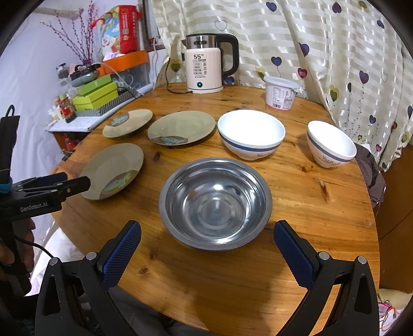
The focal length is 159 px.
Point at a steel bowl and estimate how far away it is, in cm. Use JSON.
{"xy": [215, 203], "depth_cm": 21.3}
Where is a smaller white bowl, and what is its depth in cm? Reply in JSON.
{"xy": [330, 144], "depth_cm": 25.0}
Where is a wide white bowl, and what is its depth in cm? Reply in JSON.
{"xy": [251, 133], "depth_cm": 27.4}
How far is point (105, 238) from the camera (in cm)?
18.3
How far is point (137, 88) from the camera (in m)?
0.706
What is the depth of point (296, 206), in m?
0.203
